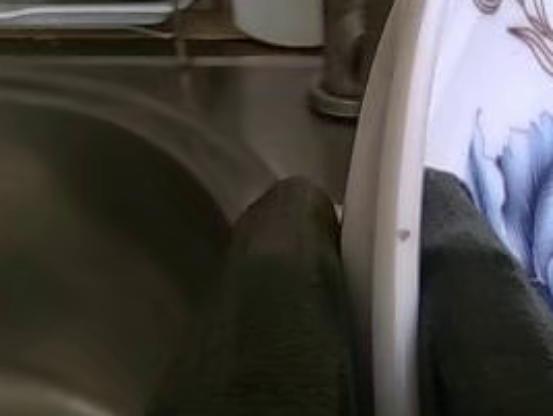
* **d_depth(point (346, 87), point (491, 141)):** 22.9 cm
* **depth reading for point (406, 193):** 7.6 cm
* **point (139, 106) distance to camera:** 32.7 cm
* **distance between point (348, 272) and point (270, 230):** 0.9 cm
